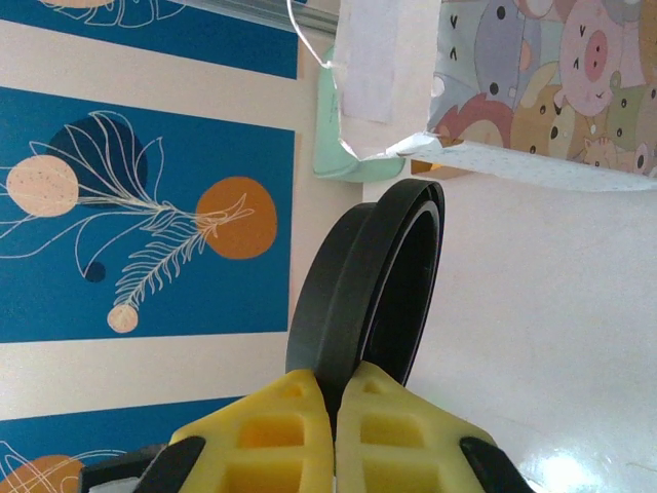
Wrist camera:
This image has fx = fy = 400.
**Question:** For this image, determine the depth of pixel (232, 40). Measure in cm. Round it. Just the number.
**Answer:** 78

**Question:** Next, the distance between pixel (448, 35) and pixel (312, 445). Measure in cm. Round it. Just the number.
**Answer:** 19

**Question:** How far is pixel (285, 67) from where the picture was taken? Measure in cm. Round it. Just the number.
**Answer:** 83

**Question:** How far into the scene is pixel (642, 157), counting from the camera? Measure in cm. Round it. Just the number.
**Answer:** 27

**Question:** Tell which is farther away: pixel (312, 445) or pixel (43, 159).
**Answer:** pixel (43, 159)

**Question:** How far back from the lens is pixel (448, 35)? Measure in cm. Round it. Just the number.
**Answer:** 19

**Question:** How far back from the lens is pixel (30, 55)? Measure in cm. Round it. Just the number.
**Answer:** 66

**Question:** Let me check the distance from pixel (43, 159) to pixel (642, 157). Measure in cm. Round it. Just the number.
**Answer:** 80

